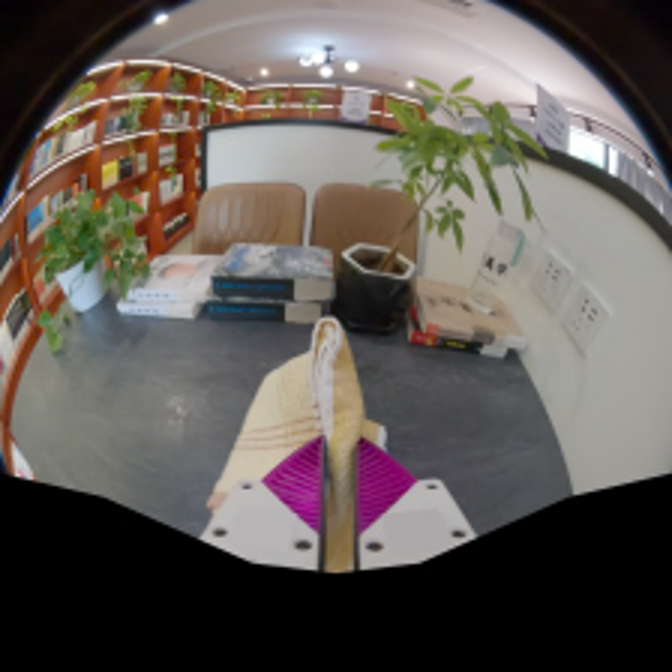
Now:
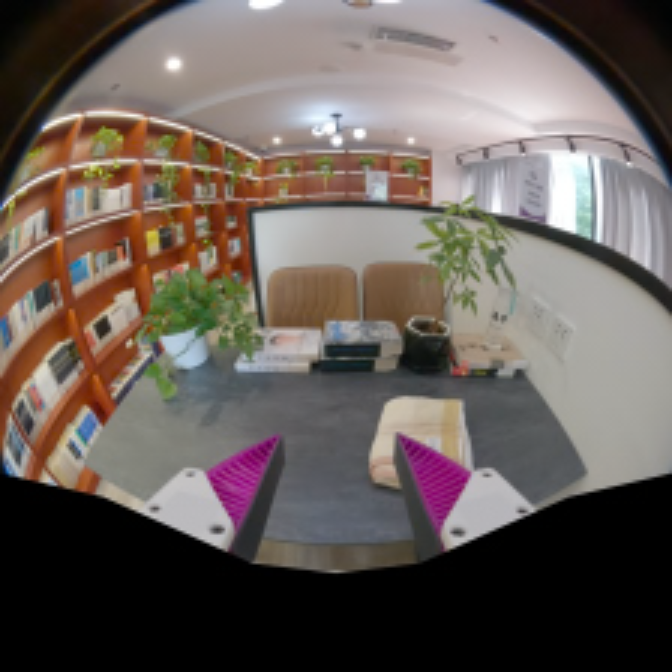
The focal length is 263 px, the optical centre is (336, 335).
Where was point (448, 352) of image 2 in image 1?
[408, 305]
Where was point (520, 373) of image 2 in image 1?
[513, 355]
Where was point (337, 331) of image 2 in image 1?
[239, 258]
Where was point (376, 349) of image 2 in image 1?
[287, 288]
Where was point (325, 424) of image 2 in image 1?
[184, 406]
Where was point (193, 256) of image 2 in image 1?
[154, 185]
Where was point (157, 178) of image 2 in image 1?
[123, 111]
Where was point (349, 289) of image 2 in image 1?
[294, 212]
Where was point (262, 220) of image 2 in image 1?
[217, 139]
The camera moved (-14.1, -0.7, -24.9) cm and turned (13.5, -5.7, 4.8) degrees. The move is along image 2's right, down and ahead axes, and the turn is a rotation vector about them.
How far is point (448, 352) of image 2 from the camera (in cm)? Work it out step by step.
Match in image 1: (408, 305)
Lens distortion: too large to triangulate
Depth ≈ 68.5 cm
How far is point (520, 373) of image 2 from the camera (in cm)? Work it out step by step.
Match in image 1: (513, 355)
Lens distortion: too large to triangulate
Depth ≈ 65.1 cm
